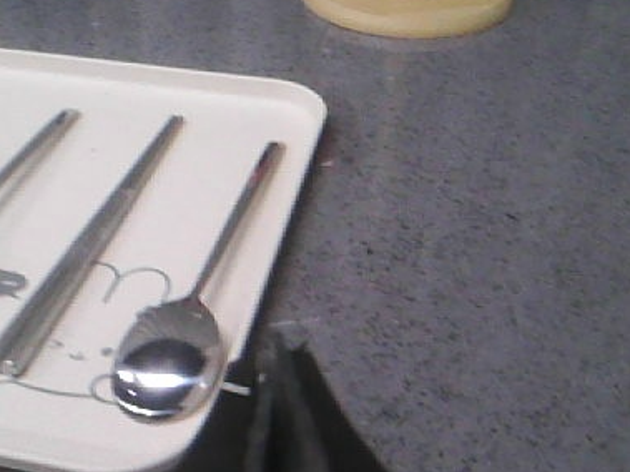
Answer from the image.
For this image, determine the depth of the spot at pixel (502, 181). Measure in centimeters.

40.1 cm.

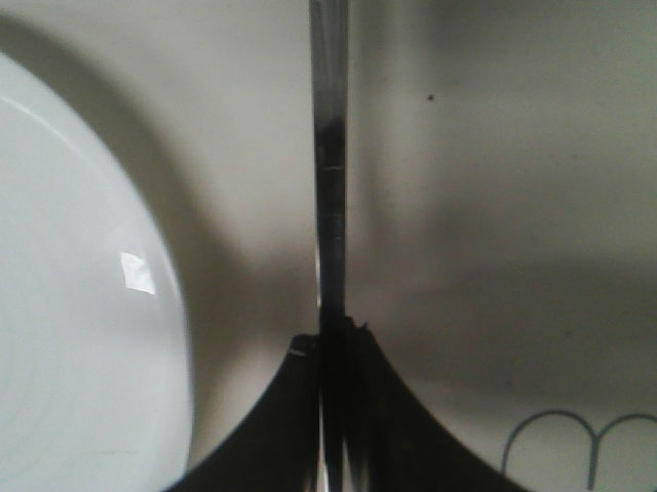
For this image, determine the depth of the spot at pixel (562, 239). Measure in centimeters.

13.4 cm.

